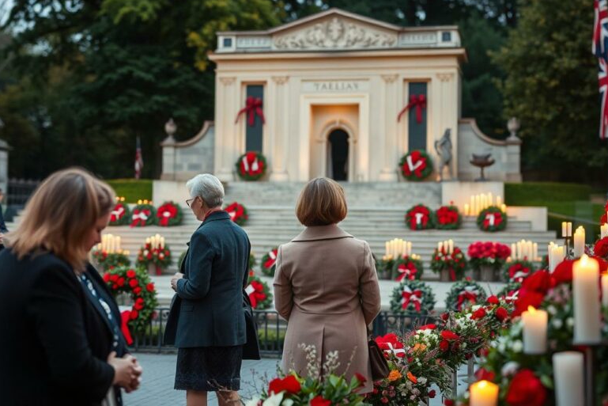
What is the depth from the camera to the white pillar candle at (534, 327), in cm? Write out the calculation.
Edge pixels: (532, 306), (532, 354)
Physical size across the line of sight ≈ 16.4 cm
Size in the image = 354 − 306 = 48 px
Focal length ≈ 850 px
Depth = focal length × physical size / size in the image = 850 × 16.4 / 48 = 290.4 cm
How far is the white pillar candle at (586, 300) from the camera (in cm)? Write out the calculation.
Edge pixels: (585, 255), (587, 345)
Physical size across the line of sight ≈ 28.6 cm
Size in the image = √((587 − 585)² + (345 − 255)²) = 90 px
Depth = focal length × physical size / size in the image = 850 × 28.6 / 90 = 270.1 cm
